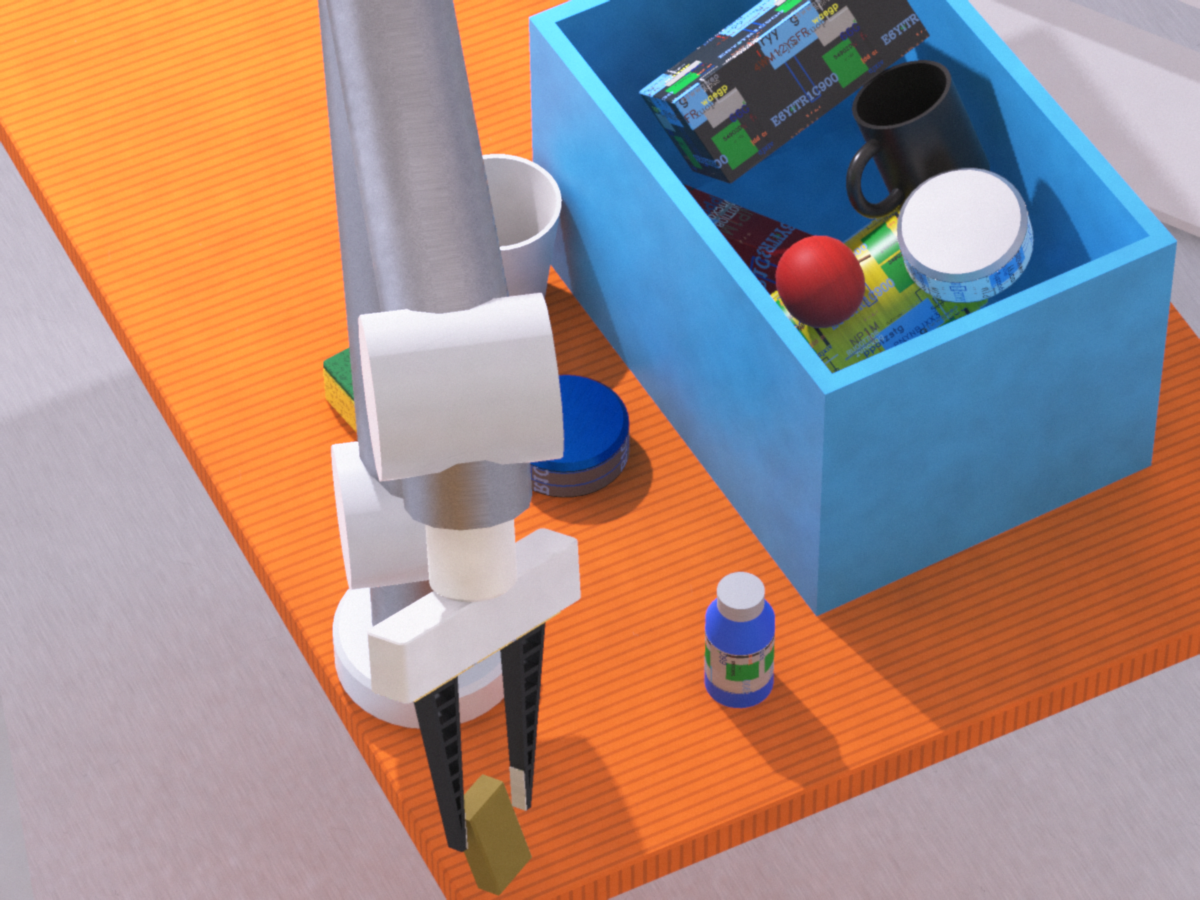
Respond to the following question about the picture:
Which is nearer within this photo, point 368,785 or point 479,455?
point 479,455

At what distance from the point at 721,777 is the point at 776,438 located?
0.719 ft

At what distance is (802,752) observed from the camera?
3232mm

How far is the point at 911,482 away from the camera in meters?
3.252

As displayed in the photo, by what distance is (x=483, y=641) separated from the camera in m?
2.834

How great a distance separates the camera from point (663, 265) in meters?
3.305

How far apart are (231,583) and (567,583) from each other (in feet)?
4.857

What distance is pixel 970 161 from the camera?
330.9 cm

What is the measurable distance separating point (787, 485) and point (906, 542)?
0.096m

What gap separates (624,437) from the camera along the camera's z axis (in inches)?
132.36

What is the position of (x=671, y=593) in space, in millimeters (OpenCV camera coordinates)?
(47, 94, 3317)

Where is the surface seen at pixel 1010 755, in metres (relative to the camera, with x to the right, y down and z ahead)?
(0.340, 0.253, 4.208)

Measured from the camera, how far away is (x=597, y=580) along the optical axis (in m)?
3.324

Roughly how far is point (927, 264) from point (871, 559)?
0.197 metres

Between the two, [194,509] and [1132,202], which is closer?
[1132,202]

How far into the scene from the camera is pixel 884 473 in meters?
3.229
